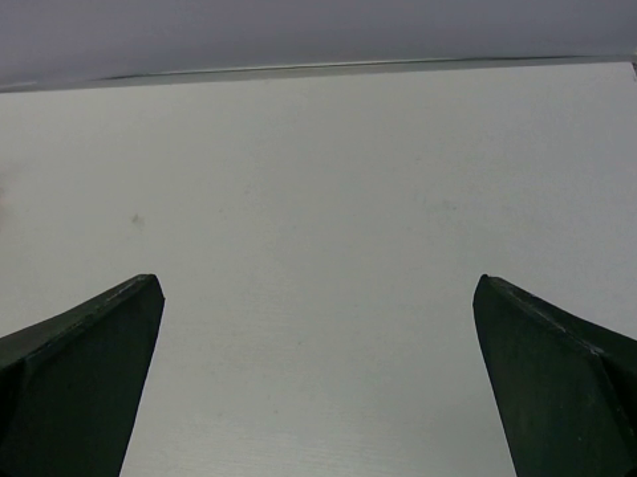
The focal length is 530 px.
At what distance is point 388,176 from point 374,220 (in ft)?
0.22

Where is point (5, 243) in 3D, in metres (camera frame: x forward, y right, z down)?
(0.656, -0.397, 0.006)

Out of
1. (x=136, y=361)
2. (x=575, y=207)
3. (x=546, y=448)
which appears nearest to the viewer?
(x=546, y=448)

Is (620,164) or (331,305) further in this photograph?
(620,164)

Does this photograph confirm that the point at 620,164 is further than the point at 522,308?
Yes

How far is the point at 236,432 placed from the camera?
47.8cm

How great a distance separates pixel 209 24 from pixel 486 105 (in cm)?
41.5

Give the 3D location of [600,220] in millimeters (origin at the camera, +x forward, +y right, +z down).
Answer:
(540, 292, -19)

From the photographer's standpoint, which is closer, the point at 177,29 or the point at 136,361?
the point at 136,361

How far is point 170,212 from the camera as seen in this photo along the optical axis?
0.64 m

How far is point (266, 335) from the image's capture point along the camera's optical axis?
0.53m

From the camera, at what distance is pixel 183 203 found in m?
0.65

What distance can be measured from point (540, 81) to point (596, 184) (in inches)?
7.11

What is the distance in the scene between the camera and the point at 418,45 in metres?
0.75

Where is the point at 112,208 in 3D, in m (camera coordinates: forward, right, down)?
(0.659, -0.262, -0.038)

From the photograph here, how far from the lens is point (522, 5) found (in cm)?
67.9

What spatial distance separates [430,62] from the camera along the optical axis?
0.76 meters

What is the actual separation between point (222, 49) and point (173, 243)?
1.151 feet

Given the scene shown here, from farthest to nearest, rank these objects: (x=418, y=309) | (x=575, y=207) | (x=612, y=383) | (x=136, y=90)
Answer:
(x=136, y=90), (x=575, y=207), (x=418, y=309), (x=612, y=383)

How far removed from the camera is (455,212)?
575 millimetres

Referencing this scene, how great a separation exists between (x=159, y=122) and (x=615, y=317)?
0.61 meters

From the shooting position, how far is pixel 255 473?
17.94 inches

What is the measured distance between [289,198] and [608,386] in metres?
0.55
